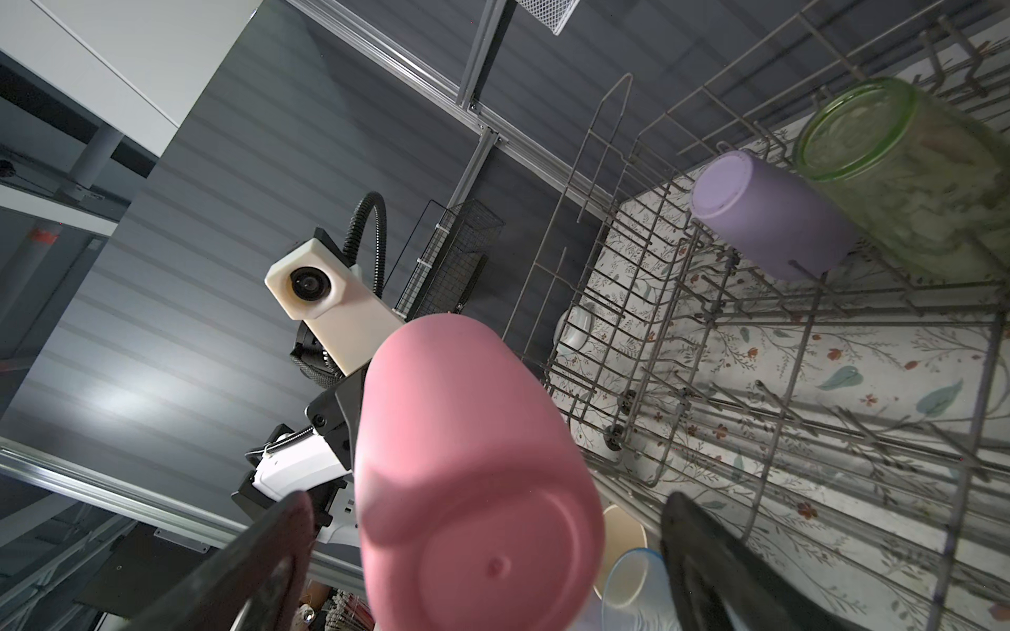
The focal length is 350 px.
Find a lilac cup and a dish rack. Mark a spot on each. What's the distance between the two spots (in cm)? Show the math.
Lilac cup: at (769, 215), depth ≈ 30.7 cm
Dish rack: at (811, 401), depth ≈ 33.5 cm
Offset across the image ≈ 17.0 cm
Depth offset = 33.5 − 30.7 = 2.8 cm
Straight-line distance = √(offset across the image² + depth offset²) = √(17.0² + 2.8²) = 17.2 cm
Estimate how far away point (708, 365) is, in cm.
45.6
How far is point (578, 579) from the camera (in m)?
0.09
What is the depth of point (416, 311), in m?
0.83
